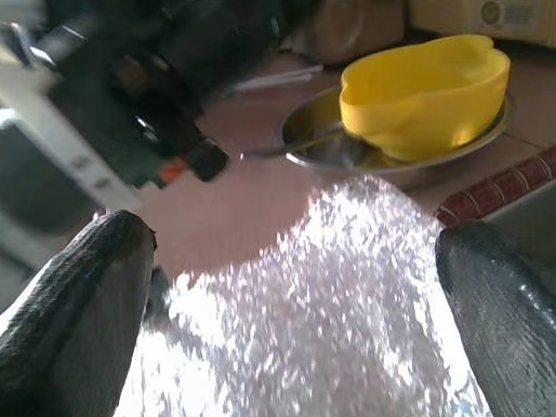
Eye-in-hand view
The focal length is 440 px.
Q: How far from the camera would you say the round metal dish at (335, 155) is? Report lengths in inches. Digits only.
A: 12.1
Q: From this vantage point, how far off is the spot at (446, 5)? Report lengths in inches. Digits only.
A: 16.9
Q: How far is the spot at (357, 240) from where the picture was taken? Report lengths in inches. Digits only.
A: 8.1
